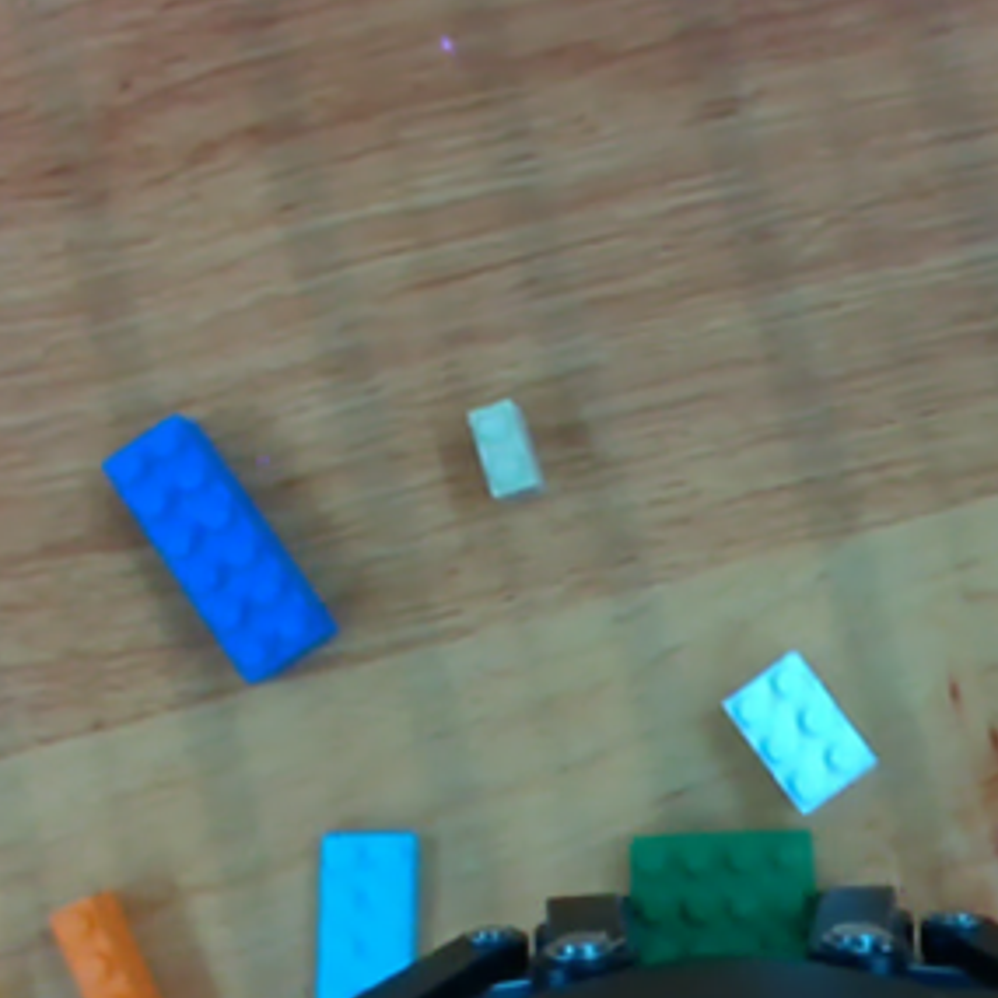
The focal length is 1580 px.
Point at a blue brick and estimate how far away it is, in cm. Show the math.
Pixel: (246, 590)
Opposite edges: (141, 436), (296, 660)
Size in pixels = sqrt((296 - 141)^2 + (660 - 436)^2) = 272 px
Physical size: about 4.8 cm
Distance from the camera = focal length * physical size / size in pixels = 1580 * 4.8 / 272 = 27.9 cm
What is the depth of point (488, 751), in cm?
28.1
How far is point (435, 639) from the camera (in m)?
0.283
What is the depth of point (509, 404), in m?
0.275
